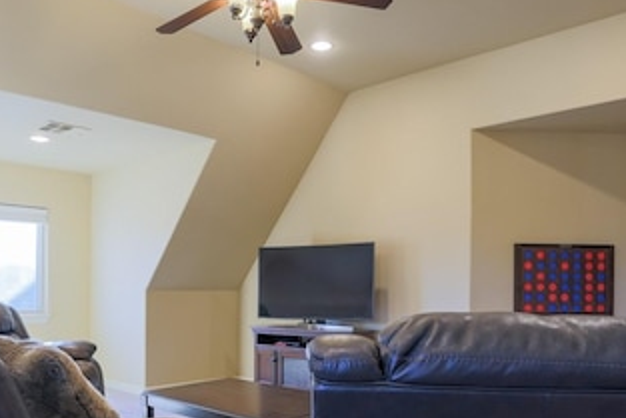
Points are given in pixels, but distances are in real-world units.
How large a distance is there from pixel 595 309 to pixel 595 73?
181cm

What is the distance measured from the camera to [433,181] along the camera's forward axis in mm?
4975

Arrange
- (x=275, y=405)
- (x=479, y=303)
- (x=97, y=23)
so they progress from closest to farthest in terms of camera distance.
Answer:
(x=275, y=405), (x=97, y=23), (x=479, y=303)

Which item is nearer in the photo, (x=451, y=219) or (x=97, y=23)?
(x=97, y=23)

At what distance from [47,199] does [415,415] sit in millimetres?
5958

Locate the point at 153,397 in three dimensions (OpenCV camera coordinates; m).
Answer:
(-0.90, 1.06, 3.15)

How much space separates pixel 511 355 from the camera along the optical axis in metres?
1.11

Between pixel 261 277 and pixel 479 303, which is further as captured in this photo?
pixel 261 277

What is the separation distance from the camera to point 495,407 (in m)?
1.10

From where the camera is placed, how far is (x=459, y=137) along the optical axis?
15.9ft

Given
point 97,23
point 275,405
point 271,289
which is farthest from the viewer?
point 271,289

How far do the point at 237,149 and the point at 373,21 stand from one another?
174 cm

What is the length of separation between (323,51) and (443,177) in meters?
1.38

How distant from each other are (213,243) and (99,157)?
1363mm

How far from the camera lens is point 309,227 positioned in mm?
5917

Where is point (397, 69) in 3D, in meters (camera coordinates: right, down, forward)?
(0.69, -1.11, 5.04)

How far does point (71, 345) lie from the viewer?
12.4ft

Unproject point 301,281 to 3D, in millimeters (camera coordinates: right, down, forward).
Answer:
(-115, 698, 5475)

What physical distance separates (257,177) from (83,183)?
2.20 meters

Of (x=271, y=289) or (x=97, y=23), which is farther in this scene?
(x=271, y=289)

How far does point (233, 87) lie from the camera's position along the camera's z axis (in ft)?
15.9

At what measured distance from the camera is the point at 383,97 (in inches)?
212

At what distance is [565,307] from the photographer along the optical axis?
4675 mm
